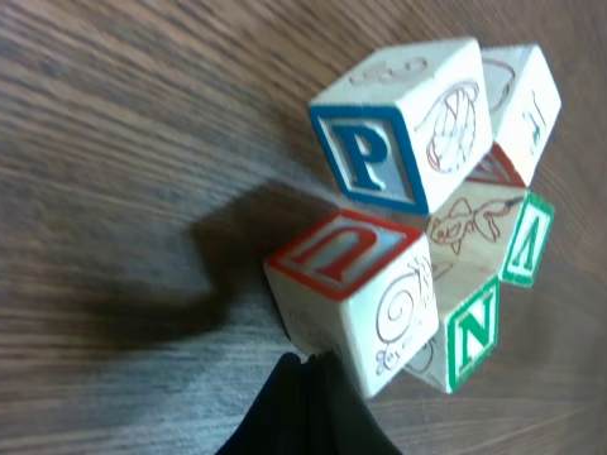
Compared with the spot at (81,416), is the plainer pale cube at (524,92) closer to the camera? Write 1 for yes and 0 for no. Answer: 0
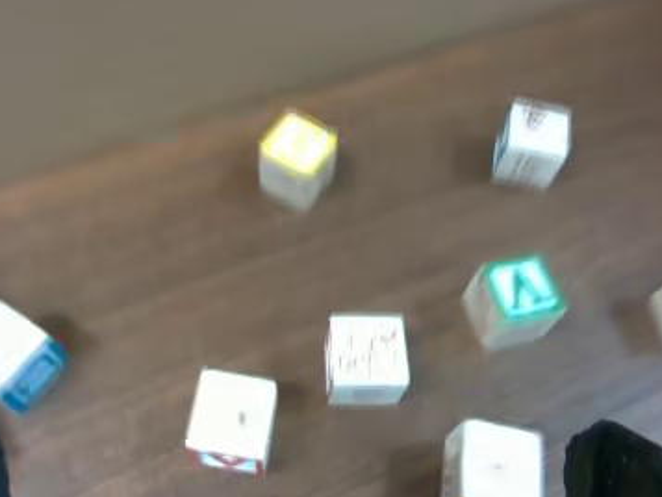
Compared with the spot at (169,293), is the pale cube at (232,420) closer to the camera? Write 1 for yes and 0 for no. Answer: 1
